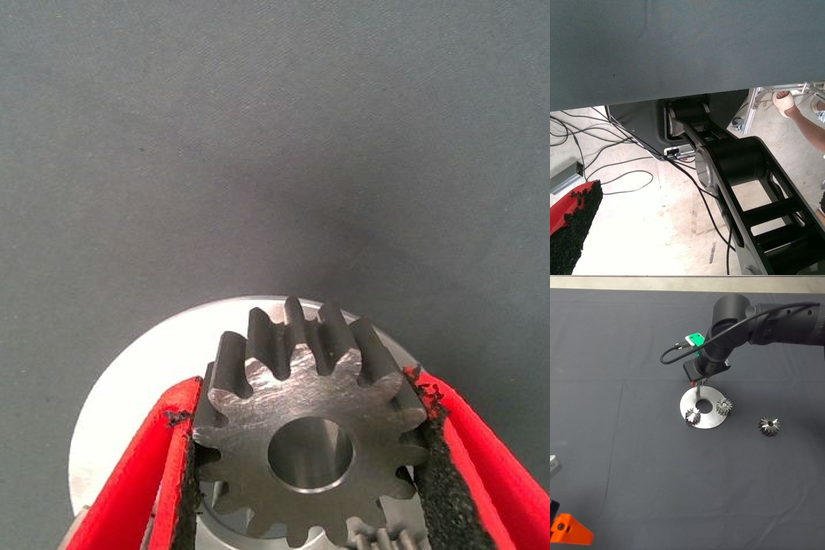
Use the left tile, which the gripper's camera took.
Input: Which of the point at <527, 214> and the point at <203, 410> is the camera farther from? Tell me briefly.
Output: The point at <527, 214>, by depth.
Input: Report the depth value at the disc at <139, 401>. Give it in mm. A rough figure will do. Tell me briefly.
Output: Somewhere near 147 mm.
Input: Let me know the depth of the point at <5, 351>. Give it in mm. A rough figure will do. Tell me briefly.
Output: Roughly 150 mm.
